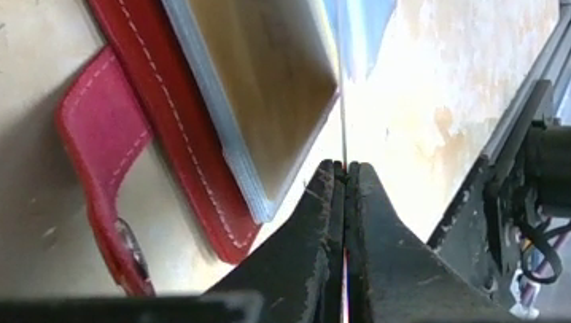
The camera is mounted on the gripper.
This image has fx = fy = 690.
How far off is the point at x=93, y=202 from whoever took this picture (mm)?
120 millimeters, roughly.
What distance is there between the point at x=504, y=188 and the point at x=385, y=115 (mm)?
It's about 166 millimeters.
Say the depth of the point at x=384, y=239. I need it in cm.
9.9 centimeters or so.
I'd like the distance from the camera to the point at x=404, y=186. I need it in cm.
Approximately 27.8 centimeters.
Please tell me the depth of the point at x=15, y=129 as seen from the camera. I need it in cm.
Estimated at 11.4 centimeters.
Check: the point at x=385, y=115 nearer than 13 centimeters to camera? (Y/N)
N
